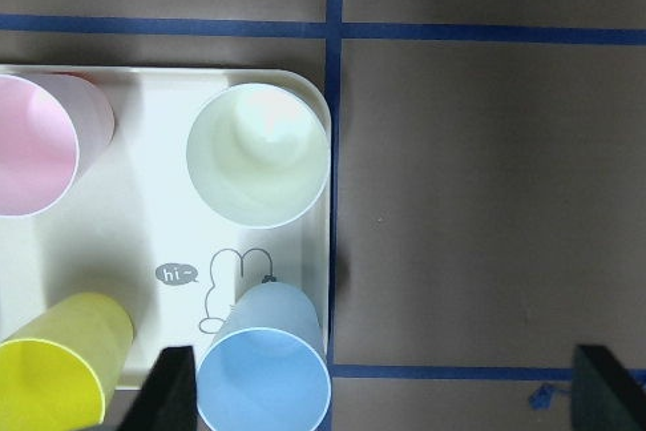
How do I get my jaws over to the cup located at (43, 386)? Need all three directions. I need it in cm.
Answer:
left by 20.4 centimetres, then down by 12.7 centimetres, then forward by 21.8 centimetres
